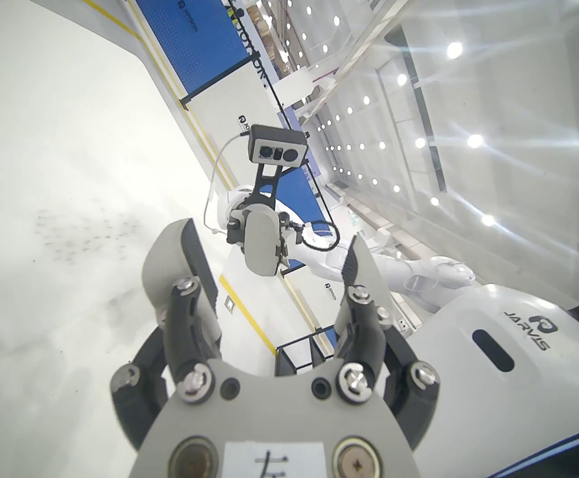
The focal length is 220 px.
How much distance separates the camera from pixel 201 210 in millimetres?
581

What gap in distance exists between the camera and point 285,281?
413.3 cm

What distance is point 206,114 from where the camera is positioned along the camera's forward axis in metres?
2.838

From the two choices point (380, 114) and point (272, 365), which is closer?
point (272, 365)

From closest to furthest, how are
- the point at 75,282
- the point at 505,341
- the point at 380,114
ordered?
1. the point at 75,282
2. the point at 505,341
3. the point at 380,114

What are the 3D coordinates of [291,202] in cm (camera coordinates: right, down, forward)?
(14.5, -57.5, 334.1)

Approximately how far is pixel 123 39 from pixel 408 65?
663.2cm

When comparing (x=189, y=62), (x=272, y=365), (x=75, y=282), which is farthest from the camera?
(x=189, y=62)

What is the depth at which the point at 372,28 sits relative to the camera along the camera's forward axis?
538.3 cm

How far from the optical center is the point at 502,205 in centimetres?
480.5

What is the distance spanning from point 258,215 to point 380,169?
8.063m

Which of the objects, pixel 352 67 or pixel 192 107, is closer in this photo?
pixel 192 107

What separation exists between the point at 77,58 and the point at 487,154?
700.2cm

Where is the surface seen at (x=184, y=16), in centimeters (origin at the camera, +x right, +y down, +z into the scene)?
(-116.0, -264.8, 236.6)

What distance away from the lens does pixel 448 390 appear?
30.6cm

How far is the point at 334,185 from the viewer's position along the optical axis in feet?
25.840

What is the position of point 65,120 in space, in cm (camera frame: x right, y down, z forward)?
(-29.9, -16.4, 27.4)

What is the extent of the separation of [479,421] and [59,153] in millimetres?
651

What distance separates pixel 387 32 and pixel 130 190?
8.356 m

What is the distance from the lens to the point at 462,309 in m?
0.372

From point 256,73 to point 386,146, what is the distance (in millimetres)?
5389

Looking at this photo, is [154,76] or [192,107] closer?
[154,76]

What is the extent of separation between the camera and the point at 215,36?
246.3cm
